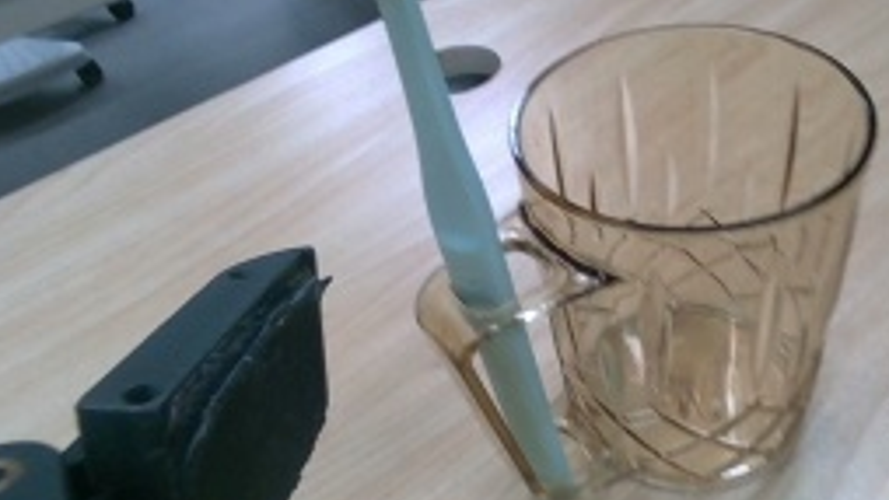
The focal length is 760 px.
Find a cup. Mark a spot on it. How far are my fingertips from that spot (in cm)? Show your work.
Where the fingertips would meet: at (597, 295), depth ≈ 11.4 cm
Cup: at (701, 260), depth ≈ 14.2 cm
Forward = object depth - fingertip depth = 14.2 - 11.4 = 2.8 cm
Right of the fingertips ≈ 2.2 cm
Down from the fingertips ≈ -0.5 cm
Total distance = √(forward² + right² + down²) = √(2.8² + 2.2² + (-0.5)²) = 3.6 cm
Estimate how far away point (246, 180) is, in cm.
34.8
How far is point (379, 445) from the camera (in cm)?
23.2
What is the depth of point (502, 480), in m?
0.218
